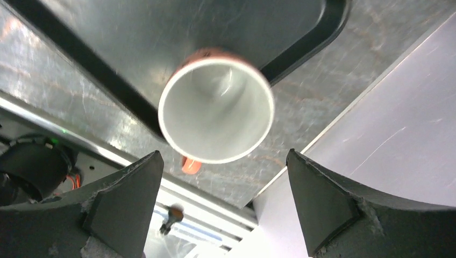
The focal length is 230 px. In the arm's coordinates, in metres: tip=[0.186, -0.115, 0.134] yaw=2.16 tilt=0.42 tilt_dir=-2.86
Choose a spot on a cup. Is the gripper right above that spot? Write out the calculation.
Cup: pixel (215, 105)
Spot straight below the gripper: (210, 91)
Gap right in the picture ≈ 0.004 m
Gap up in the picture ≈ -0.015 m
Picture right, in the arm's axes = (cos(yaw), sin(yaw)) = (cos(2.16), sin(2.16)) = (-0.556, 0.831)
Picture up, in the arm's axes = (-sin(yaw), cos(yaw)) = (-0.831, -0.556)
Move = gap right × picture right + gap up × picture up = 0.004 × (-0.556, 0.831) + (-0.015) × (-0.831, -0.556) = (0.010, 0.012) m
Goal = tip + move = (0.186, -0.115) + (0.010, 0.012) = (0.196, -0.103) m
Distance to move = √(0.010² + 0.012²) = 0.016 m
Lined up (within 0.02 m)? 0.016 < 0.02, so yes
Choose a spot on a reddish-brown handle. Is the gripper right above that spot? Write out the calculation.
Reddish-brown handle: pixel (187, 167)
Spot straight below the gripper: (210, 91)
Gap right in the picture ≈ -0.029 m
Gap up in the picture ≈ -0.045 m
Picture right, in the arm's axes = (cos(yaw), sin(yaw)) = (cos(2.16), sin(2.16)) = (-0.556, 0.831)
Picture up, in the arm's axes = (-sin(yaw), cos(yaw)) = (-0.831, -0.556)
Move = gap right × picture right + gap up × picture up = -0.029 × (-0.556, 0.831) + (-0.045) × (-0.831, -0.556) = (0.054, 0.001) m
Goal = tip + move = (0.186, -0.115) + (0.054, 0.001) = (0.240, -0.114) m
Distance to move = √(0.054² + 0.001²) = 0.054 m
Lined up (within 0.02 m)? 0.054 ≥ 0.02, so no
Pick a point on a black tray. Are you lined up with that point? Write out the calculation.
Black tray: pixel (127, 40)
Spot straight below the gripper: (210, 91)
Gap right in the picture ≈ -0.080 m
Gap up in the picture ≈ 0.056 m
Picture right, in the arm's axes = (cos(yaw), sin(yaw)) = (cos(2.16), sin(2.16)) = (-0.556, 0.831)
Picture up, in the arm's axes = (-sin(yaw), cos(yaw)) = (-0.831, -0.556)
Move = gap right × picture right + gap up × picture up = -0.080 × (-0.556, 0.831) + 0.056 × (-0.831, -0.556) = (-0.002, -0.098) m
Goal = tip + move = (0.186, -0.115) + (-0.002, -0.098) = (0.184, -0.213) m
Distance to move = √((-0.002)² + (-0.098)²) = 0.098 m
Lined up (within 0.02 m)? 0.098 ≥ 0.02, so no
